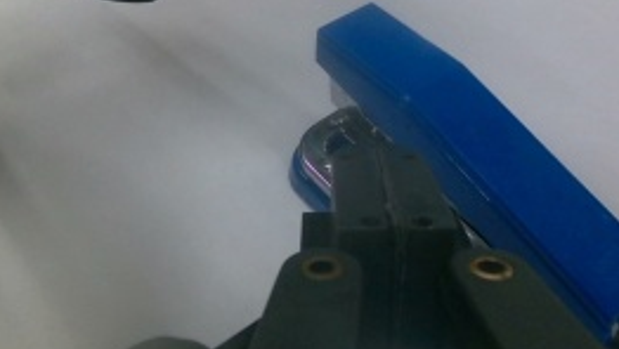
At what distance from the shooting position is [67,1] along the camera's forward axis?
11.26 inches

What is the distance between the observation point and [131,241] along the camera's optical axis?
180 millimetres

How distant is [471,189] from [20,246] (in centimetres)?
15.4

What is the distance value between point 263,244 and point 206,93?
0.277 ft

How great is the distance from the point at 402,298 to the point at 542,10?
0.712 feet

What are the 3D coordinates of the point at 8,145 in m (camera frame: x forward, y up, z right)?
(0.217, 0.012, -0.125)

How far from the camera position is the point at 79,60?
0.250 m

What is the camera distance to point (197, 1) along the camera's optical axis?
0.274 meters

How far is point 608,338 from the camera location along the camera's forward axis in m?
0.116

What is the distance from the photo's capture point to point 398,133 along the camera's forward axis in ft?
0.468

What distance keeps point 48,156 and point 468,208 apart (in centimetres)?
16.7

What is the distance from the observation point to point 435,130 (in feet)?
0.431

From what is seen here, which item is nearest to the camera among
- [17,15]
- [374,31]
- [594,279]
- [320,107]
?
[594,279]

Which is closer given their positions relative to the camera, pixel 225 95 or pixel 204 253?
pixel 204 253

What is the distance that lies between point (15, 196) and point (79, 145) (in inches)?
1.21

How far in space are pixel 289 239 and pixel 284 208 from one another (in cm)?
1.3

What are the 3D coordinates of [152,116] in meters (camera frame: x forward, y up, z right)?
(0.219, 0.025, -0.066)

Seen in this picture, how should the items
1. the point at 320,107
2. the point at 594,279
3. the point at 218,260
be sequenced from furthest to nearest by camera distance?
the point at 320,107 > the point at 218,260 > the point at 594,279

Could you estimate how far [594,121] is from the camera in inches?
7.63

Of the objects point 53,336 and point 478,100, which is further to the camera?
point 53,336

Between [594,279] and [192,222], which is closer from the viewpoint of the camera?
[594,279]

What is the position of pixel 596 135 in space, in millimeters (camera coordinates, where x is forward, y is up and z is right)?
(189, 15, 109)

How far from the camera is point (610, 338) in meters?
0.117
